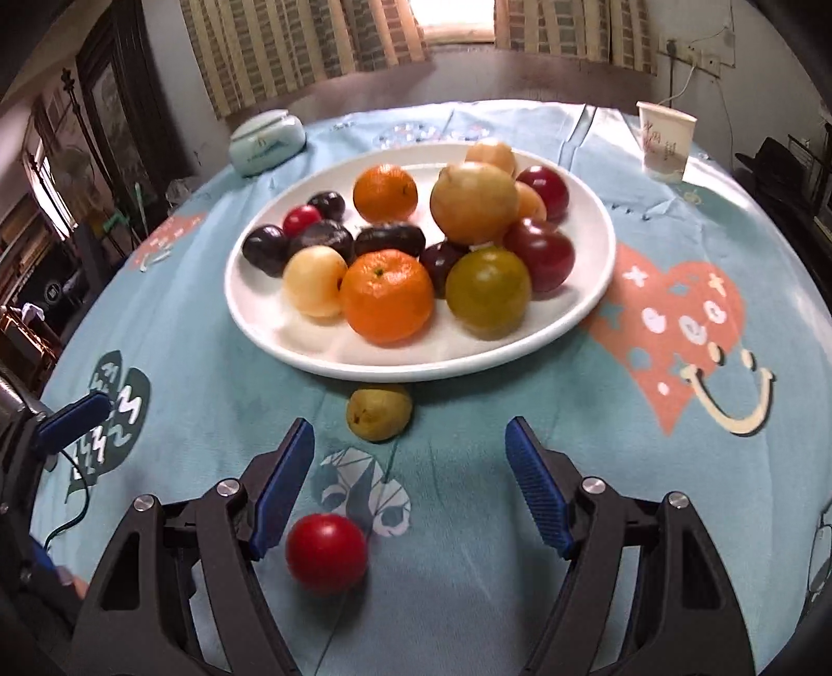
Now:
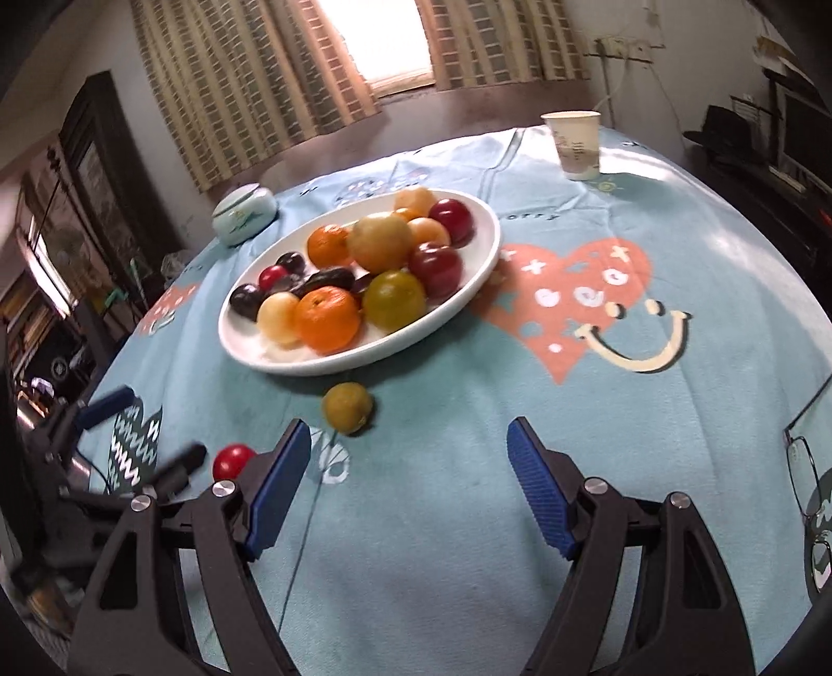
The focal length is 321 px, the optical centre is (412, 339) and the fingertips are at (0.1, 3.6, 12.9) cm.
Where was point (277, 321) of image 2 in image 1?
[314, 286]
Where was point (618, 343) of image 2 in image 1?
[719, 395]
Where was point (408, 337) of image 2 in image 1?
[518, 350]
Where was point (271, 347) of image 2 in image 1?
[296, 317]
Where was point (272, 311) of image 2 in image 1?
[307, 271]
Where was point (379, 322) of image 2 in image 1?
[467, 316]
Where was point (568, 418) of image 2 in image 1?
[672, 479]
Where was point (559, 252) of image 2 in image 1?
[659, 265]
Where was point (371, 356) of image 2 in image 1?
[463, 371]
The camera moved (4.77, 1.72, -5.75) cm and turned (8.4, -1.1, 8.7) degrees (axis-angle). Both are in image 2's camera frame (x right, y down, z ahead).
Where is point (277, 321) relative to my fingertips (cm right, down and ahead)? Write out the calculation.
In image 1: (314, 286)
Lens distortion: too large to triangulate
Depth ≈ 21.7 cm
Right of the camera ≈ -9.7 cm
Down from the camera ≈ -1.3 cm
Offset = (right, down, depth) − fingertips = (-9.7, -1.3, 21.7) − (0.1, 3.6, 12.9) = (-9.8, -4.9, 8.8) cm
Between the fingers? no
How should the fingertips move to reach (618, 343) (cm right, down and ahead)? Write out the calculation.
In image 1: (719, 395)
Lens distortion: too large to triangulate
Depth ≈ 15.7 cm
Right of the camera ≈ 11.9 cm
Down from the camera ≈ 0.2 cm
Offset = (right, down, depth) − fingertips = (11.9, 0.2, 15.7) − (0.1, 3.6, 12.9) = (11.8, -3.4, 2.8) cm
Between the fingers? no
